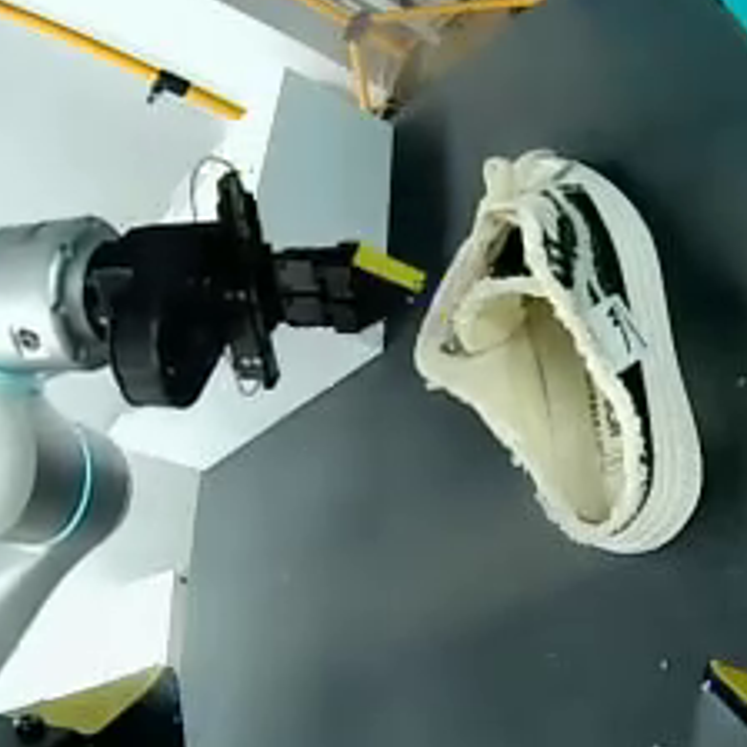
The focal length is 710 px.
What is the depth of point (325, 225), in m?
0.591
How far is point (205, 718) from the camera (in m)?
0.690
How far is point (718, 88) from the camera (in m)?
0.377
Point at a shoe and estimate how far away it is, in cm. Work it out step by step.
Location: (555, 355)
Opposite edges: (434, 386), (671, 333)
Size in the image = √((671 - 434)² + (386 - 333)²) = 243 px
True size ≈ 12.8 cm
Depth = focal length · true size / size in the image = 710 · 12.8 / 243 = 37.4 cm
